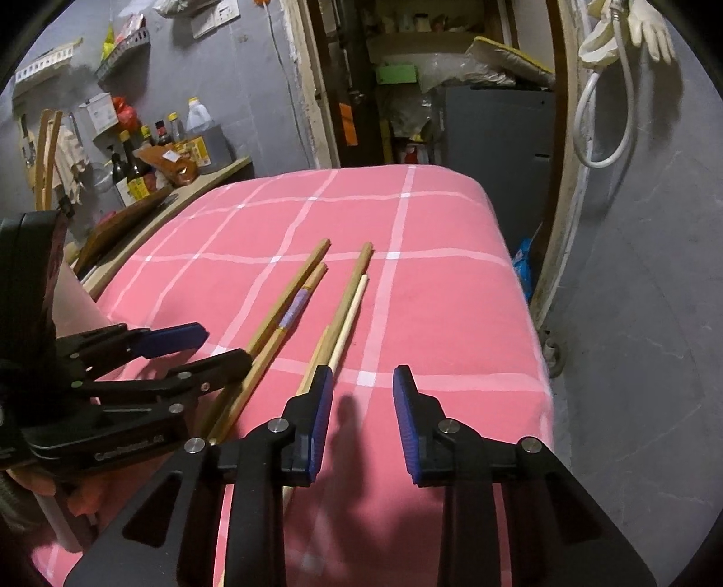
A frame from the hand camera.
Estimate how far the point at x=147, y=184 lies from the point at x=480, y=404 in the physical scene.

Around 96.5 cm

What distance is the point at x=238, y=396 from the camera at?

Around 14.5 cm

Measure how far the point at x=277, y=459 and the point at x=238, y=396 are from each other.

Around 9.3 cm

What's the depth of the point at x=147, y=184 in this frame?

Around 62.0 cm

Range to the point at x=190, y=320?

Around 20.4 cm

